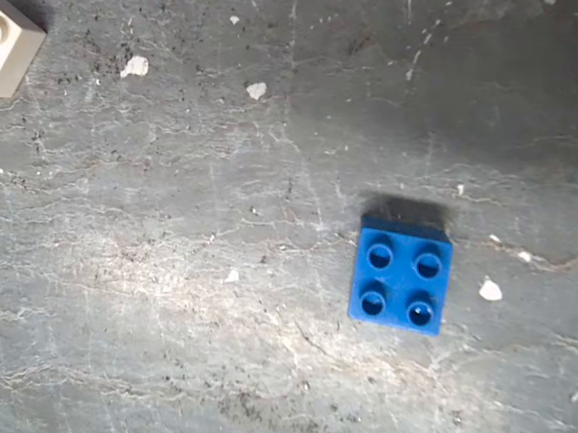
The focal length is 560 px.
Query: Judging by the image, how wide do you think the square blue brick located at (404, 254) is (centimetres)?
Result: 3.1 centimeters or so.
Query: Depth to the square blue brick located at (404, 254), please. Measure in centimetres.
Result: Its depth is about 19.4 centimeters.
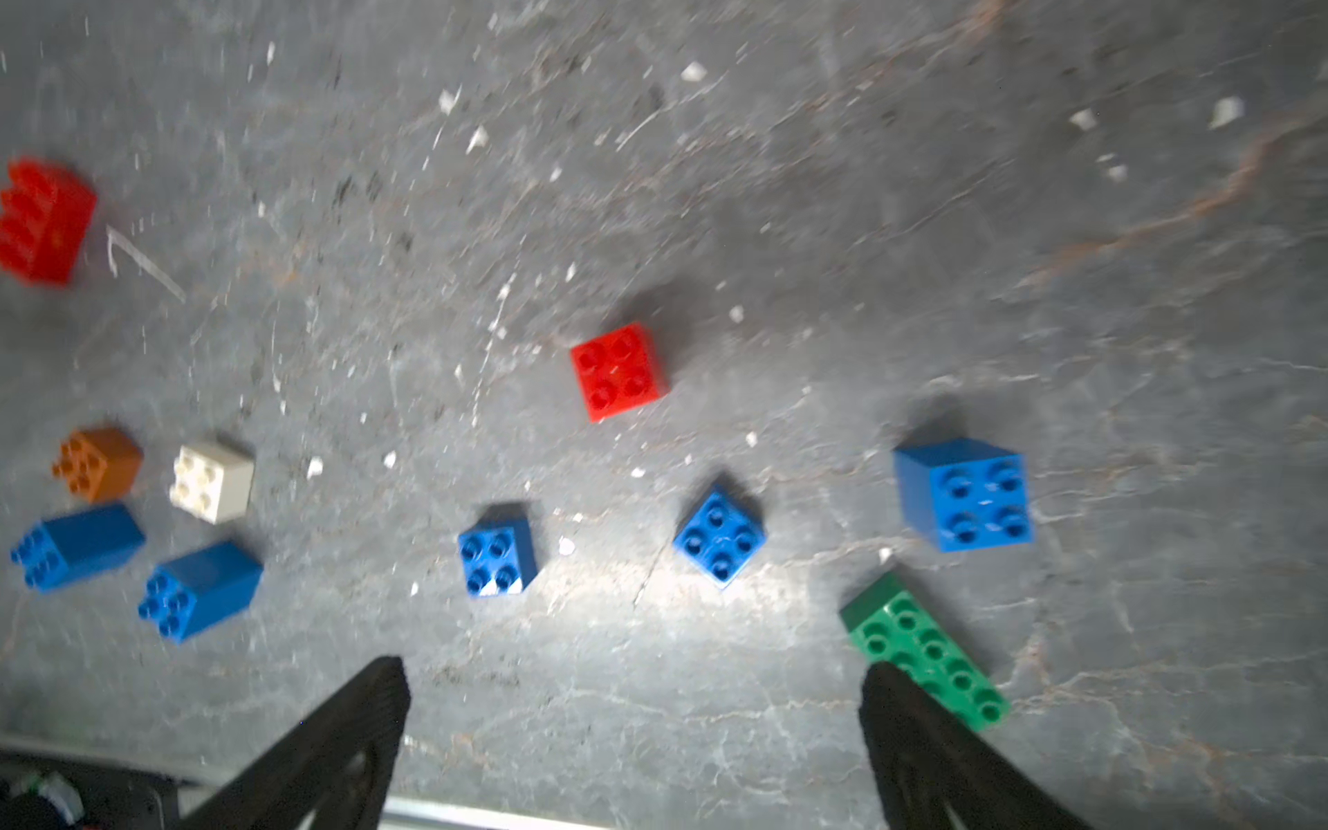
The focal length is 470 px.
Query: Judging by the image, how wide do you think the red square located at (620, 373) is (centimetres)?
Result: 3.4 centimeters or so.
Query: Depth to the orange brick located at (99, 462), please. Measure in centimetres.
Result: Its depth is about 28.8 centimeters.
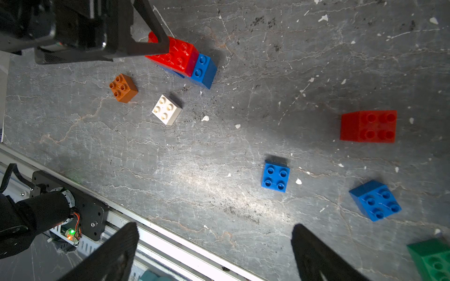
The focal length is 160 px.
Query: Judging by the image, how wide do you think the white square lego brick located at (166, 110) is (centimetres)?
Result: 3.6 centimeters or so.
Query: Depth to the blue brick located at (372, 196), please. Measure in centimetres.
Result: Its depth is about 18.5 centimeters.
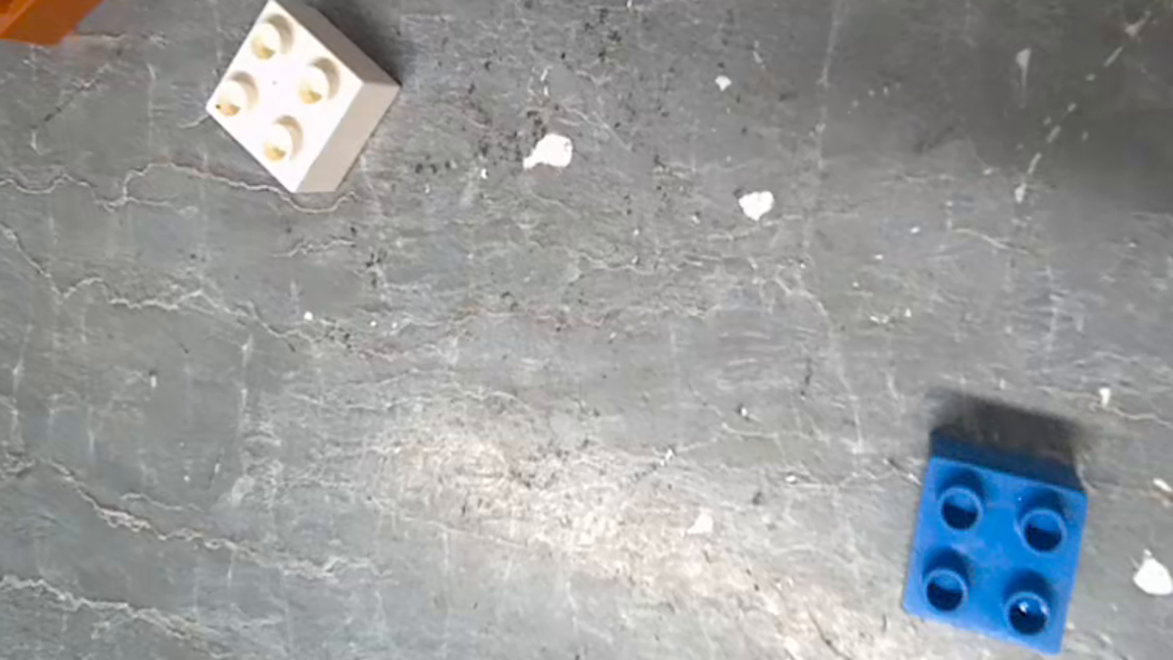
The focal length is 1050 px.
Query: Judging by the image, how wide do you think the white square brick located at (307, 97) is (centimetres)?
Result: 3.6 centimeters or so.
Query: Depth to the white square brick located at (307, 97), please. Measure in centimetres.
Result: Its depth is about 24.7 centimeters.
